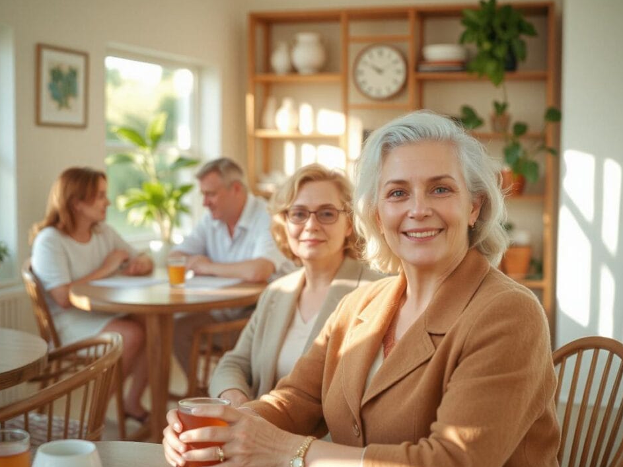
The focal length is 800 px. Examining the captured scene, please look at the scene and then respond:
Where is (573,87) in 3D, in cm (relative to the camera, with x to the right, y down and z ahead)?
(148, -82, 453)

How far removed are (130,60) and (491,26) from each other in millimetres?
2359

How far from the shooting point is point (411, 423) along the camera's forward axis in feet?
4.69

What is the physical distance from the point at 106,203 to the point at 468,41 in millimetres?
2603

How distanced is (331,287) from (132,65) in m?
3.34

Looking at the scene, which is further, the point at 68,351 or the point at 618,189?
the point at 618,189

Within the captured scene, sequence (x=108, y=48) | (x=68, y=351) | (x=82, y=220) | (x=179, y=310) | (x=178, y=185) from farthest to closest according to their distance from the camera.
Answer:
1. (x=178, y=185)
2. (x=108, y=48)
3. (x=82, y=220)
4. (x=179, y=310)
5. (x=68, y=351)

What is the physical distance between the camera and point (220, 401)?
1.38m

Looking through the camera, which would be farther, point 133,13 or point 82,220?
point 133,13

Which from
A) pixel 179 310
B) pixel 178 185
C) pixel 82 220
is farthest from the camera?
pixel 178 185

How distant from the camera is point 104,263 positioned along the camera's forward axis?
13.4ft

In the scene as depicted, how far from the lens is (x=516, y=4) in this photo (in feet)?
17.7

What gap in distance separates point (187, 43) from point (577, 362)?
14.0 ft

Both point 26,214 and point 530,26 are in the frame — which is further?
point 530,26

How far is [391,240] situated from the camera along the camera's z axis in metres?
1.58

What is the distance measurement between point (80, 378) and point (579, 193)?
10.9 ft

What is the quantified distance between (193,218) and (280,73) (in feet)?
4.15

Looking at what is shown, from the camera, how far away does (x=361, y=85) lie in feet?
19.3

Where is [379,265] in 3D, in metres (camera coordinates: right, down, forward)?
(0.15, 0.07, 1.80)

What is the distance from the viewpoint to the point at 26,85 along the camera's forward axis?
4084mm

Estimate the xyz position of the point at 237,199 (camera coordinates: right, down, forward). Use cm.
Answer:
(-39, -18, 424)

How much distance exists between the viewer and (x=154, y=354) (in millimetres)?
3505

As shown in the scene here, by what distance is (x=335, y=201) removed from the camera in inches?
98.4
